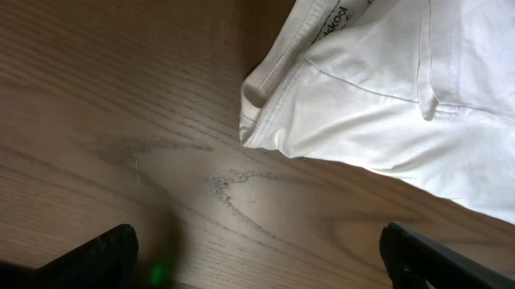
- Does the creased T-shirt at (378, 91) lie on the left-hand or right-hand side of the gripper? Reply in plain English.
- To grasp the creased T-shirt at (378, 91), the jaws have to slide right.
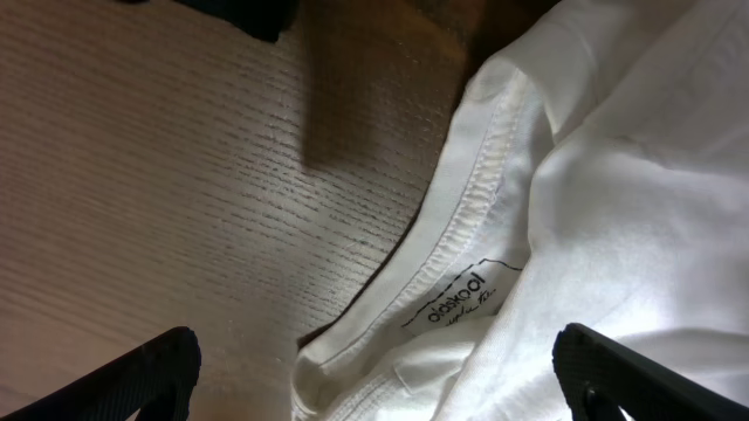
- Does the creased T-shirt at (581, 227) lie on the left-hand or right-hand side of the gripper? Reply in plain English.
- To grasp the creased T-shirt at (581, 227), the jaws have to slide right.
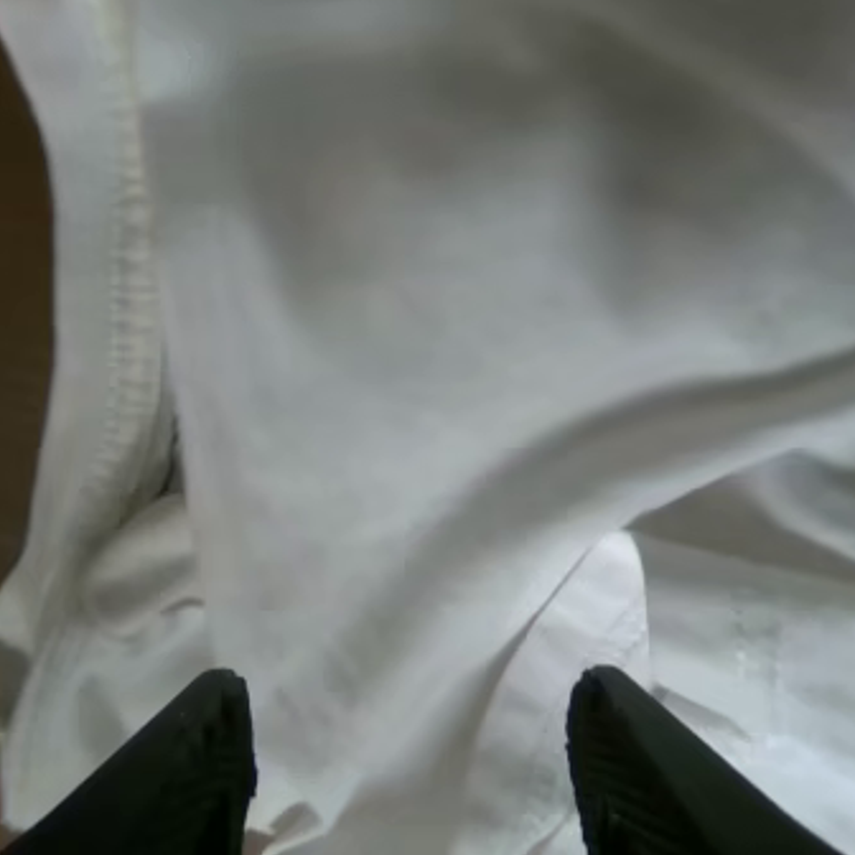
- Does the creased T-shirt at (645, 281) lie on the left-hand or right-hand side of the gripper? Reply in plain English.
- To grasp the creased T-shirt at (645, 281), the jaws have to slide right.
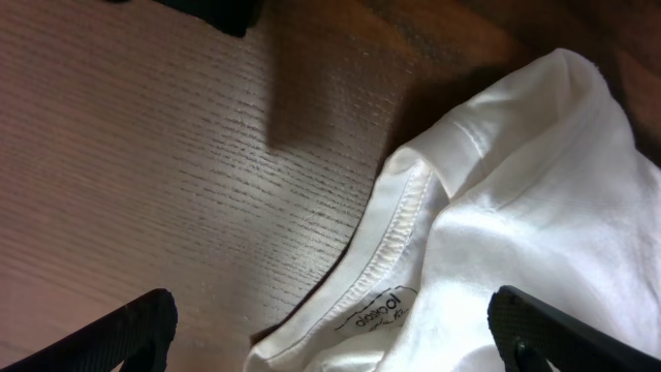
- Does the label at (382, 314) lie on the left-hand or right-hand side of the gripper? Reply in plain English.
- To grasp the label at (382, 314), the jaws have to slide right.
